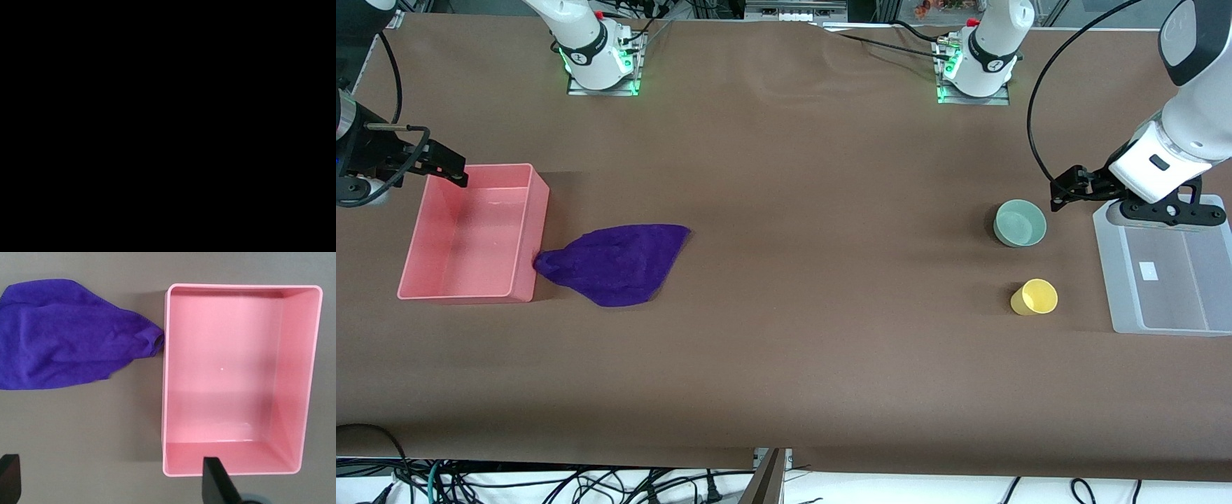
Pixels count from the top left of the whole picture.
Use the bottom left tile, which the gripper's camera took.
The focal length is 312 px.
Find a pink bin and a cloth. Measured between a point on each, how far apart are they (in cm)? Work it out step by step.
Pink bin: at (306, 381), depth ≈ 52.2 cm
Cloth: at (57, 346), depth ≈ 57.2 cm
Gap in the image plane ≈ 43.8 cm
Depth gap = 57.2 - 52.2 = 5.0 cm
Total distance = √(gap in the image plane² + depth gap²) = √(43.8² + 5.0²) = 44.1 cm
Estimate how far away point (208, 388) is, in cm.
59.9
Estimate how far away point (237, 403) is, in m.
0.609
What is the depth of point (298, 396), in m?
0.543
